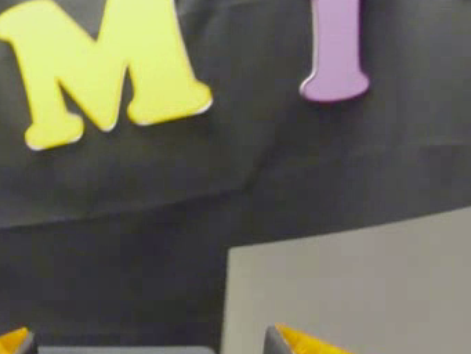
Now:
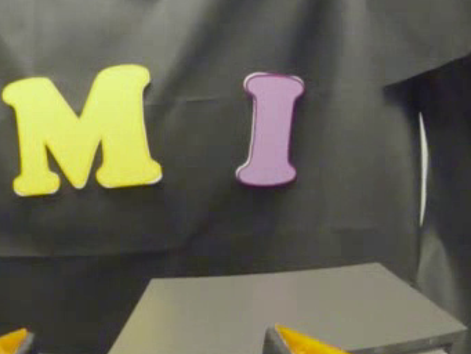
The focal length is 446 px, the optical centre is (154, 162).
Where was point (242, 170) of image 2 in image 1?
[307, 85]
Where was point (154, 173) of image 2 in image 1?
[200, 99]
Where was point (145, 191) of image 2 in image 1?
[192, 123]
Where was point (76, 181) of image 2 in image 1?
[104, 122]
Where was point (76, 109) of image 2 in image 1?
[91, 32]
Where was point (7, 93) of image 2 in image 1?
[0, 25]
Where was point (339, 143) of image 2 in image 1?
[415, 45]
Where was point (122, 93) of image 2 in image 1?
[147, 3]
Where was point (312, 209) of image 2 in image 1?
[393, 125]
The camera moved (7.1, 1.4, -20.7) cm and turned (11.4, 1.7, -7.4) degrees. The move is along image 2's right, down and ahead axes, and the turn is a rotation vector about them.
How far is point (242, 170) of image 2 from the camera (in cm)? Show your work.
Same point in image 1: (307, 85)
Lens distortion: too large to triangulate
Depth ≈ 99.9 cm
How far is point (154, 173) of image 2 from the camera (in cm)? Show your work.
Same point in image 1: (200, 99)
Lens distortion: too large to triangulate
Depth ≈ 101.5 cm
